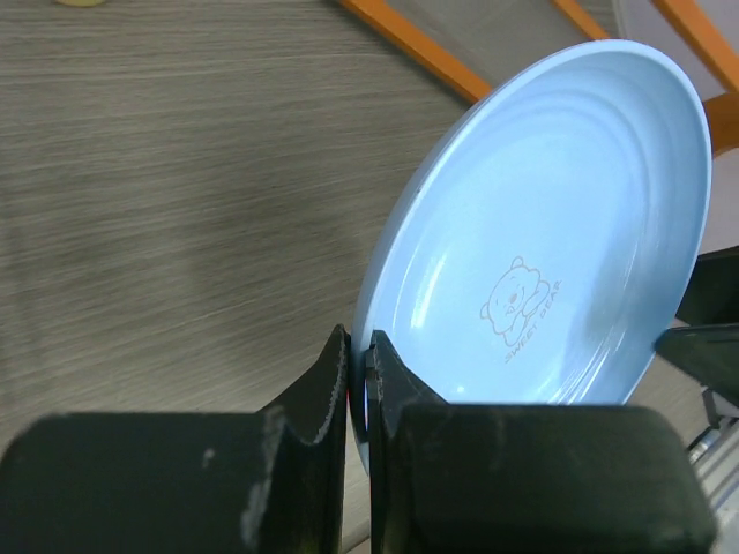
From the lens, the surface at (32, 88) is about 25.4 centimetres away.
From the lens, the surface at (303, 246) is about 32.8 centimetres away.
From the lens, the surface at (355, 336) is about 12.6 centimetres away.
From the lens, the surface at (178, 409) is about 28.0 centimetres away.
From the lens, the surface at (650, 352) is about 22.9 centimetres away.
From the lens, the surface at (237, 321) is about 30.1 centimetres away.
